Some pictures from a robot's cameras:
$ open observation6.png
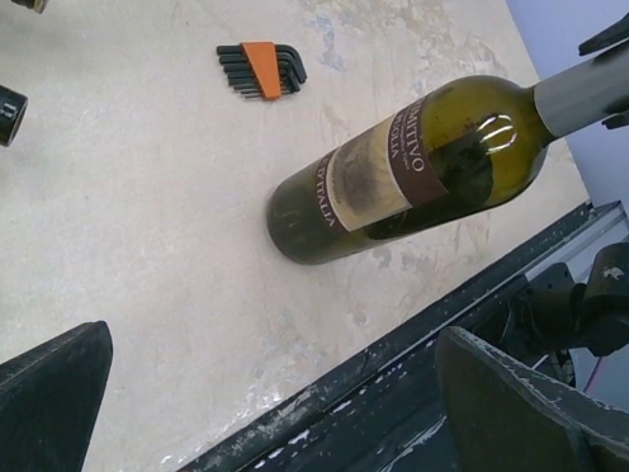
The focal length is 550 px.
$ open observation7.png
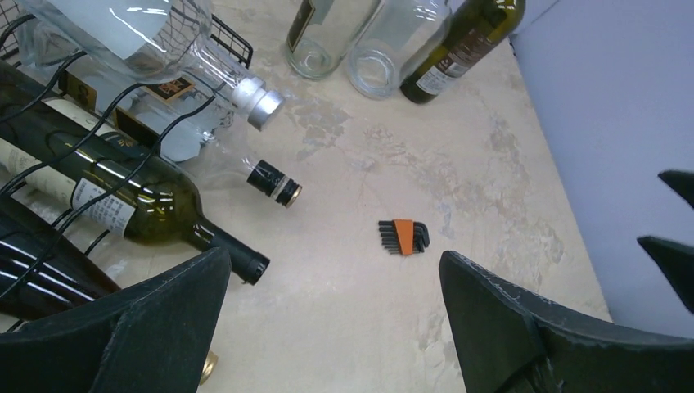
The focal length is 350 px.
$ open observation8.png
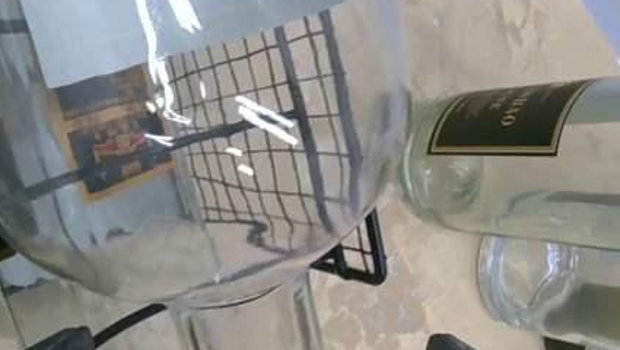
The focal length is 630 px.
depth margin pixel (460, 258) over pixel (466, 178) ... 75 mm
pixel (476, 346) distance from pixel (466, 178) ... 148 mm
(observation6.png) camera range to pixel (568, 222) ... 691 mm
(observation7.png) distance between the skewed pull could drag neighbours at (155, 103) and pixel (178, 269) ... 255 mm
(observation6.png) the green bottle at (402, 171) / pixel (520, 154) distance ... 63 mm
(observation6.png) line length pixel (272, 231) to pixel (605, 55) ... 255 mm
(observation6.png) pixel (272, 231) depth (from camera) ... 425 mm
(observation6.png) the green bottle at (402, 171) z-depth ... 310 mm
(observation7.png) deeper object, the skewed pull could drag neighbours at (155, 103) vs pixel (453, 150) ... pixel (453, 150)
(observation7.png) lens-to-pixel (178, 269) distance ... 114 mm
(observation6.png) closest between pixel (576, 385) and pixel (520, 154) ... pixel (520, 154)
